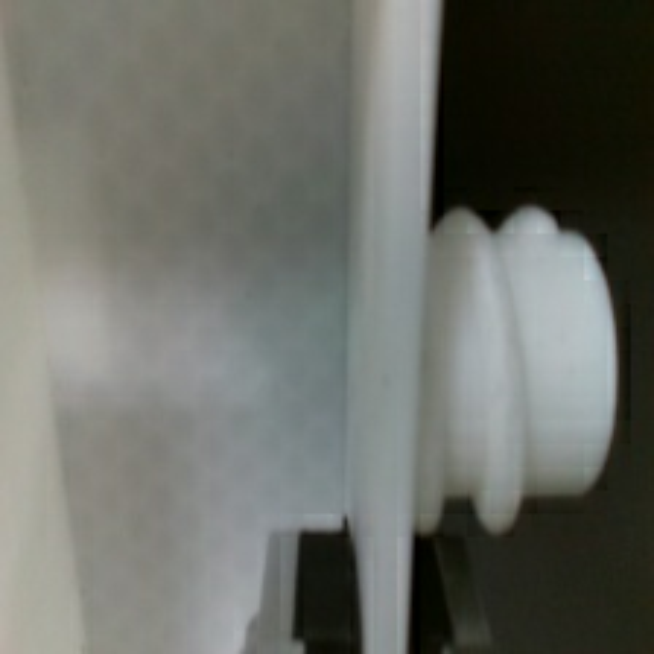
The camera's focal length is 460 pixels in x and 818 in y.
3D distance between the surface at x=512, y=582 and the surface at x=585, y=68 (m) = 0.068
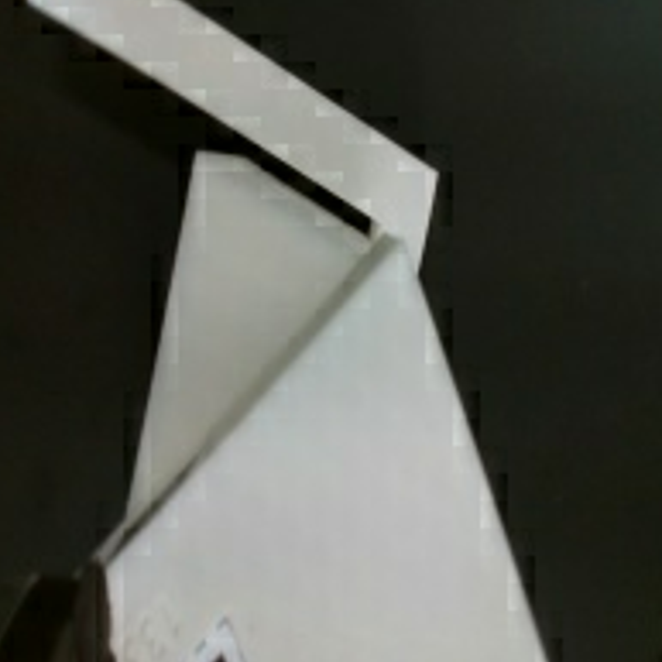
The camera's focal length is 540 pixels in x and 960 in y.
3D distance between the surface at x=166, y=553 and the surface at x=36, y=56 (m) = 0.199
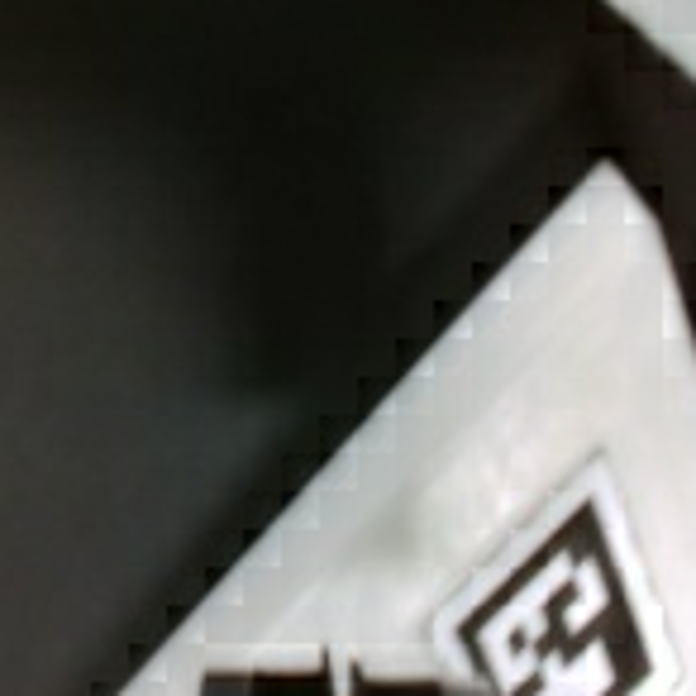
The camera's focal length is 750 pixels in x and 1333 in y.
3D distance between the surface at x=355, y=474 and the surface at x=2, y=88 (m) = 0.052
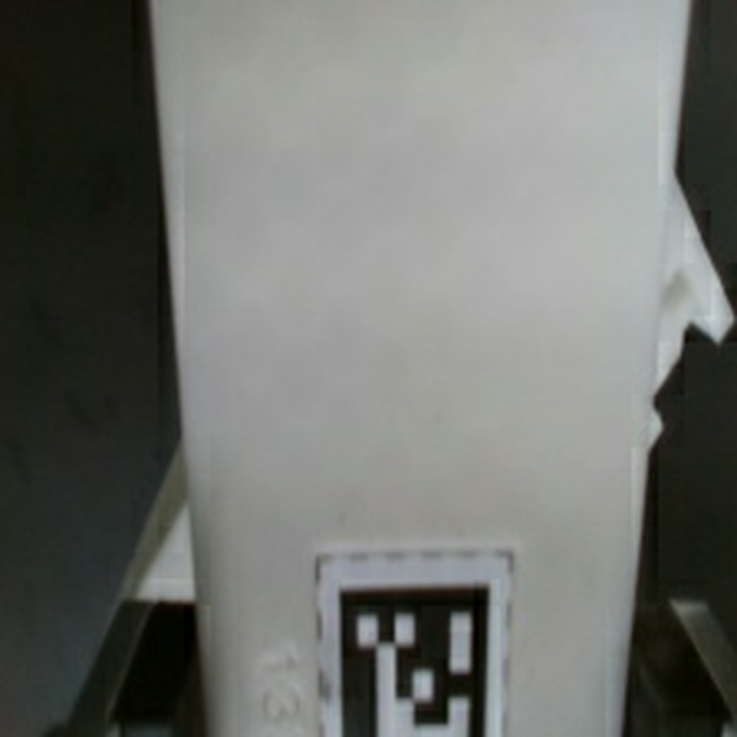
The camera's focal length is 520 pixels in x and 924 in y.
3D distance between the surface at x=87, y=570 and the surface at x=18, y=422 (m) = 0.049
